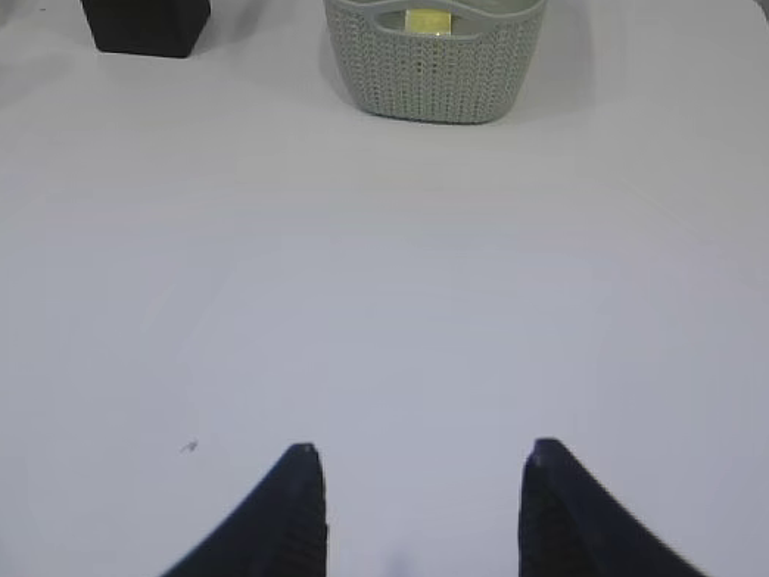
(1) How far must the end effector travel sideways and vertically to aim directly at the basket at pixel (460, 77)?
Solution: right: 36 millimeters; up: 14 millimeters
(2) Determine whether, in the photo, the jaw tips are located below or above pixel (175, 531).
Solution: above
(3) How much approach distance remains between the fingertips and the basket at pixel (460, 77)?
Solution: 414 millimeters
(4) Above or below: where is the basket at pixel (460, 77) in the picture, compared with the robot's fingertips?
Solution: above
